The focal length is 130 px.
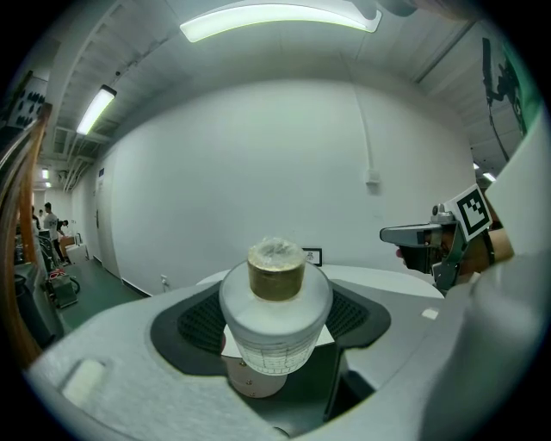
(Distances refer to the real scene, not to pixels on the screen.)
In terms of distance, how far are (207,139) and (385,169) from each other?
1.35 m

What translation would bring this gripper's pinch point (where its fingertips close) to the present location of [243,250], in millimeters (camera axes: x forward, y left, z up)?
(762, 235, -163)

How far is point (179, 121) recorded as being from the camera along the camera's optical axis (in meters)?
0.87

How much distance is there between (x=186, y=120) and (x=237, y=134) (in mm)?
596

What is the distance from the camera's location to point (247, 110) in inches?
31.68

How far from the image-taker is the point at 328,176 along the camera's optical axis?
0.78m

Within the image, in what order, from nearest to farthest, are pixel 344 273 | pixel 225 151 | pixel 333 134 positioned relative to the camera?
pixel 344 273
pixel 333 134
pixel 225 151

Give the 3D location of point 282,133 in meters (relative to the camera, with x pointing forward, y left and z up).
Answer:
(0.794, -0.047, 0.591)

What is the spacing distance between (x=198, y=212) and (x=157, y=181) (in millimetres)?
582

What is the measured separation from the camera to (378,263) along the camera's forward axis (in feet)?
2.53

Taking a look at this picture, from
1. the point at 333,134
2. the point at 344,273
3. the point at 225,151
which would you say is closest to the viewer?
the point at 344,273

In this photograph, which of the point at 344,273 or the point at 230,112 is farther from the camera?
the point at 230,112

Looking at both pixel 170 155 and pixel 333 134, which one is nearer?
pixel 333 134

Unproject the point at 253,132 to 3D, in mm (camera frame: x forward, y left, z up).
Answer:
(813, 159, 617)

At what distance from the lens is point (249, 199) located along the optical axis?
84.7 cm

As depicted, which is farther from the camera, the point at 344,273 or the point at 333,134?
the point at 333,134

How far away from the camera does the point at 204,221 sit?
35.10 inches

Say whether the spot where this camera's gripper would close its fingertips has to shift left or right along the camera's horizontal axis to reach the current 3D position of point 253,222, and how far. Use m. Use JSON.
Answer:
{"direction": "left", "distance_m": 0.157}

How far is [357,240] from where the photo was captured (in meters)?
0.78

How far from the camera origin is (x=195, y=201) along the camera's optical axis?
0.89m

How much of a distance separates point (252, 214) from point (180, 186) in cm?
66.4

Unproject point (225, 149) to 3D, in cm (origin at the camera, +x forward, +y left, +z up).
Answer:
(84.1, 36.2, 50.6)

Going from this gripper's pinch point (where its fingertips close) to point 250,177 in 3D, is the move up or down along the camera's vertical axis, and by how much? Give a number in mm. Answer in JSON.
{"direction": "up", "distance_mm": 330}

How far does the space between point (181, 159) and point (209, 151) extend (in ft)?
0.95

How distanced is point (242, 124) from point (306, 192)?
691 mm

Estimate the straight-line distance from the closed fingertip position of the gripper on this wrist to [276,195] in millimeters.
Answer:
746

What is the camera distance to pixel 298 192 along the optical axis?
0.81 metres
